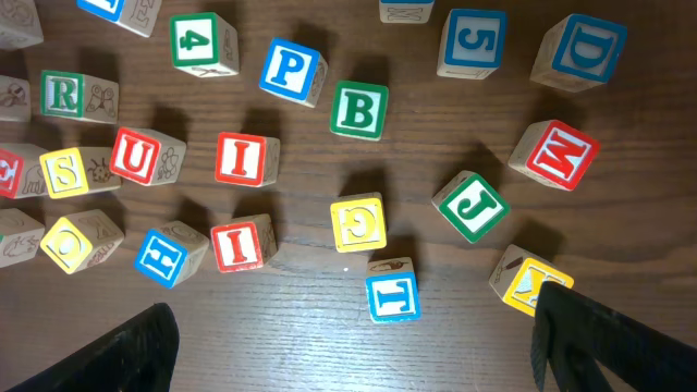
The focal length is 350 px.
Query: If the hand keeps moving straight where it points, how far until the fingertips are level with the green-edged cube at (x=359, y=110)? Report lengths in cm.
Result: 13.2 centimetres.
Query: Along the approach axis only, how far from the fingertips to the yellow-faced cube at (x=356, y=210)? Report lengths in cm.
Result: 11.3 centimetres.
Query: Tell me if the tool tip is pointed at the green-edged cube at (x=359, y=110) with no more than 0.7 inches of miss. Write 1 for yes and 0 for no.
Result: 0
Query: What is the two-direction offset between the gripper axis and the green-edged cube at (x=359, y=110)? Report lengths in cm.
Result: Right: 0.8 centimetres, up: 3.1 centimetres.
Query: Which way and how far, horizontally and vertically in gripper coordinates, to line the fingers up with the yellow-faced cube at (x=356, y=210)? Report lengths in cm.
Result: Right: 0.6 centimetres, down: 2.4 centimetres.
